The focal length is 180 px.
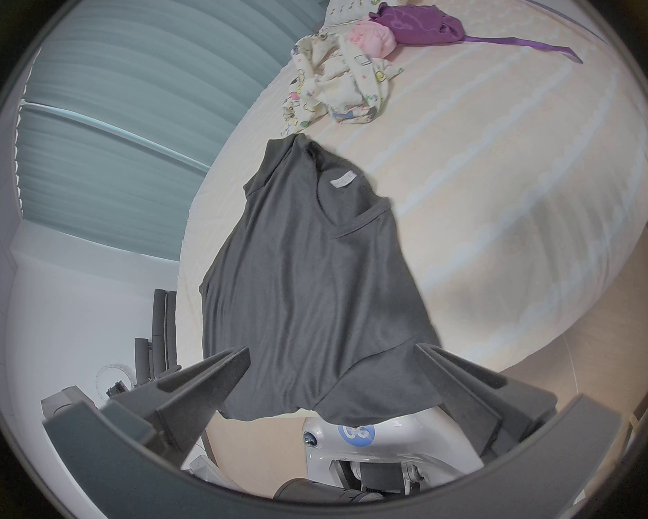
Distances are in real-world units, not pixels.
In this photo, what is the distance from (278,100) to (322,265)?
2.332 ft

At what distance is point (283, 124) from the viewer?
1.389 feet

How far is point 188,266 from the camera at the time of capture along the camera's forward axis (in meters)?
0.800

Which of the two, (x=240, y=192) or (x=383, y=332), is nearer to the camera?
(x=383, y=332)

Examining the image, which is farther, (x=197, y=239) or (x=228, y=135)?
(x=228, y=135)

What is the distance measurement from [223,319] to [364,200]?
39.5 centimetres

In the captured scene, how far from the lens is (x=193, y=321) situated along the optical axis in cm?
57.4

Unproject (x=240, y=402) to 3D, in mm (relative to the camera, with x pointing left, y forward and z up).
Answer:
(177, 295, -298)

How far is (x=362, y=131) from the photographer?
234 mm

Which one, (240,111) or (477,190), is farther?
(240,111)

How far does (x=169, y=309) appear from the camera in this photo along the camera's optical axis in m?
1.767

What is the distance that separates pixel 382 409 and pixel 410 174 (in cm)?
25.6

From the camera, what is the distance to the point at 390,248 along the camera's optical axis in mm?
169

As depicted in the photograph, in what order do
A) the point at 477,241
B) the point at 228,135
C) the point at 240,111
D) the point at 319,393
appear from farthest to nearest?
the point at 228,135 > the point at 240,111 > the point at 319,393 > the point at 477,241

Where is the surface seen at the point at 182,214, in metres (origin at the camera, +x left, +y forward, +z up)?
(1.557, 1.630, 0.497)

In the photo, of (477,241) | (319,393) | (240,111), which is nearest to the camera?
(477,241)

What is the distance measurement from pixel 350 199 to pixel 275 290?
0.176 meters

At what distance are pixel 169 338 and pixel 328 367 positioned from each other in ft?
8.172

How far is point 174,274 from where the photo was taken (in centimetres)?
203.2

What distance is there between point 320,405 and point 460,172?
0.296 metres

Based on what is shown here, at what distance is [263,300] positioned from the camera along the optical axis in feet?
0.954

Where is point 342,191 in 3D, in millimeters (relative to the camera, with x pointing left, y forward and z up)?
(-24, 233, 91)

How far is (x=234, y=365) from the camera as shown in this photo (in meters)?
0.074
